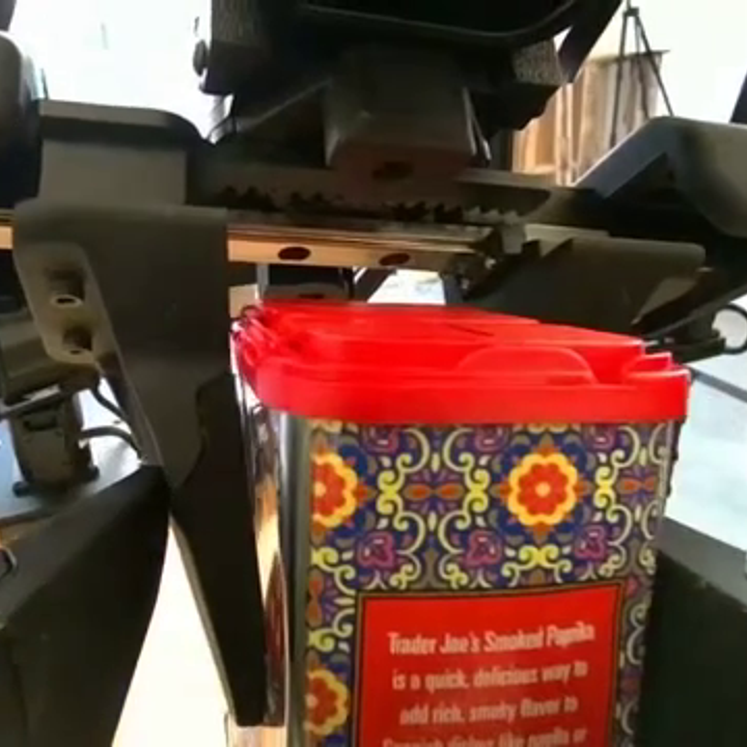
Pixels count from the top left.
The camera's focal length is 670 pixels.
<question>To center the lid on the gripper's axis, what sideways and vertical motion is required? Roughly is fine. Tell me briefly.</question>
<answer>About 0cm left and 3cm up.</answer>
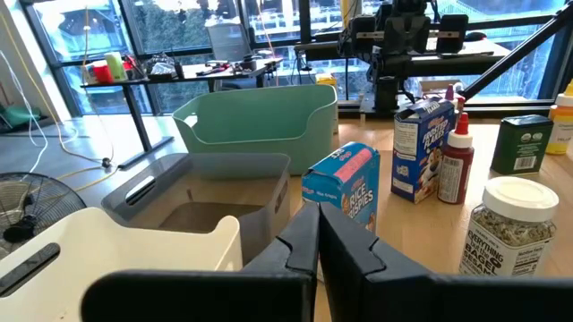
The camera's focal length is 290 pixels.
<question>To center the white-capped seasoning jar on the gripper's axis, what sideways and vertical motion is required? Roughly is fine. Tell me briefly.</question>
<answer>About 15cm right and 6cm down.</answer>
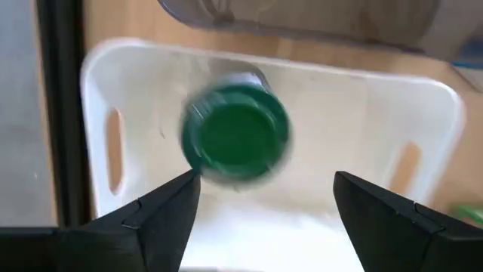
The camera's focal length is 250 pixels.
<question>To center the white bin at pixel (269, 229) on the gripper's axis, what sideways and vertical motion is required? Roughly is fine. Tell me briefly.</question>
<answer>About 2cm right and 12cm down.</answer>
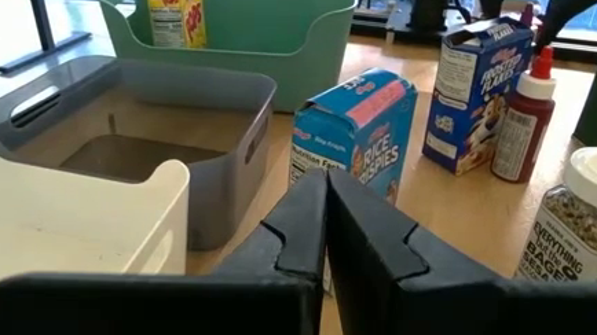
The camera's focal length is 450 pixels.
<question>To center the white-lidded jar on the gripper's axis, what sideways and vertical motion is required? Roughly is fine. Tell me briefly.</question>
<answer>About 15cm right and 8cm down.</answer>
